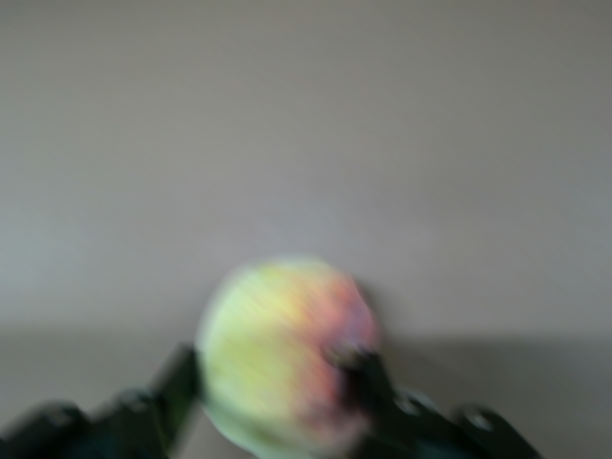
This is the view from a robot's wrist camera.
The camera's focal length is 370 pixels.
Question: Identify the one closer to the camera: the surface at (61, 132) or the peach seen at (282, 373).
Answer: the peach seen at (282, 373)

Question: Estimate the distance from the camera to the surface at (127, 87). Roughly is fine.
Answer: 0.25 meters

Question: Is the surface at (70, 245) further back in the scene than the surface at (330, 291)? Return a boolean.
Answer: true

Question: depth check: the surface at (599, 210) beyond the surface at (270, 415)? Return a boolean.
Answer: true

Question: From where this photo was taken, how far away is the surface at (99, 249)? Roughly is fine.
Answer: 0.23 meters

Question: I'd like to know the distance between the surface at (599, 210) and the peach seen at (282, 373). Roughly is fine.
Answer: 0.17 meters

